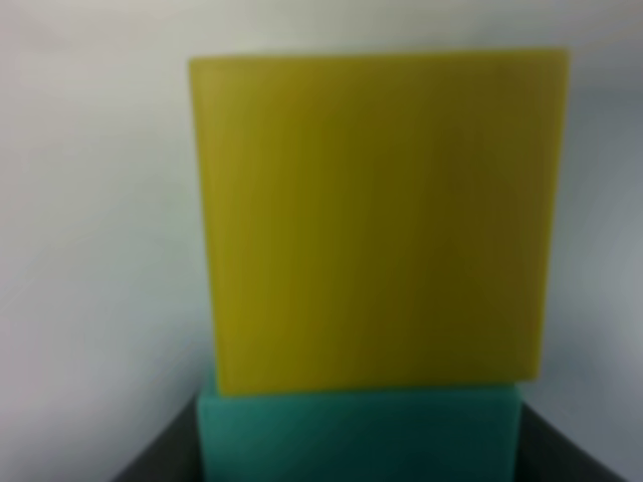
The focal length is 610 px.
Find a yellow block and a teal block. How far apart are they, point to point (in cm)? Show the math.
Yellow block: pixel (378, 188), depth ≈ 8.4 cm
Teal block: pixel (400, 436), depth ≈ 9.6 cm
Offset in the image plane ≈ 3.8 cm
Depth offset = 9.6 - 8.4 = 1.2 cm
Straight-line distance = sqrt(offset in the image plane^2 + depth offset^2) = sqrt(3.8^2 + 1.2^2) = 4.0 cm
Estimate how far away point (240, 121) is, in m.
0.080
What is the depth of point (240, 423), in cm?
9.5
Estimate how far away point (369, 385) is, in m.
0.095
